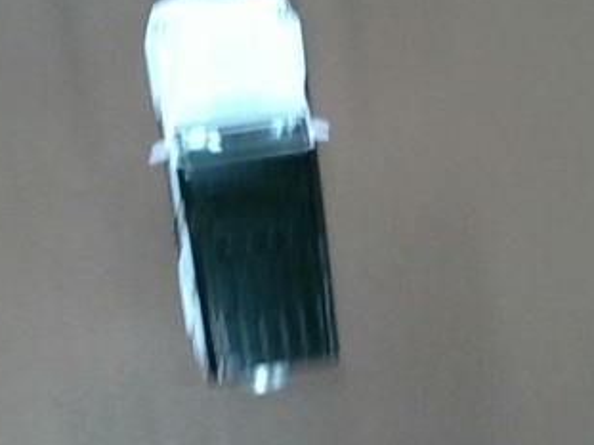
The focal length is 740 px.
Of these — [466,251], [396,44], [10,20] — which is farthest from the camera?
[466,251]

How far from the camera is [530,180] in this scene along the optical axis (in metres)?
0.293

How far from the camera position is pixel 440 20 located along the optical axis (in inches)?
10.75

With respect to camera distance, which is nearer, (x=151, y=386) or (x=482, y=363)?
(x=151, y=386)

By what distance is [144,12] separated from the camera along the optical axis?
10.01 inches

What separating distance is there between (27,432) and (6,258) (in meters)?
0.069

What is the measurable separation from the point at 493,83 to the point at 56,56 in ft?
0.526

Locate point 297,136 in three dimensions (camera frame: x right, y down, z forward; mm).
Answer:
(0, -28, 245)

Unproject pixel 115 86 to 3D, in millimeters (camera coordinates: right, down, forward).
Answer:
(-64, -48, 258)

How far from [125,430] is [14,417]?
4.2 cm

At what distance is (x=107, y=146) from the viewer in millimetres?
262

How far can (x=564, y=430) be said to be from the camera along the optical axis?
0.319 meters

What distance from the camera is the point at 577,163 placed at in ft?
0.966

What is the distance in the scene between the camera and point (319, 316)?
25.5 cm

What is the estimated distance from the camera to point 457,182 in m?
0.288

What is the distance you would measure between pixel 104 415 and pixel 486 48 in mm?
201

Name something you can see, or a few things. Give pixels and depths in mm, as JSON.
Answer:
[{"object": "jeep", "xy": [245, 193], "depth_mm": 240}]

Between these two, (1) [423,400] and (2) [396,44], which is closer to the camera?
(2) [396,44]
